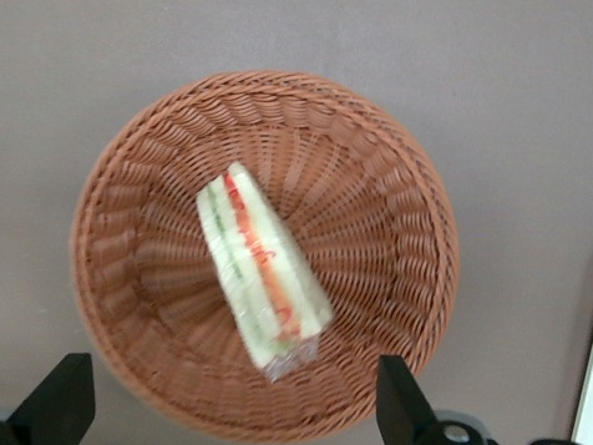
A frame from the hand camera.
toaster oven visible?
No
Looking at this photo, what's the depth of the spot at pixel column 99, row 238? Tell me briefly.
Around 0.371 meters.
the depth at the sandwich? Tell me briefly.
0.321 meters from the camera.
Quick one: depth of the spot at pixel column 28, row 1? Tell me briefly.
About 0.372 meters.
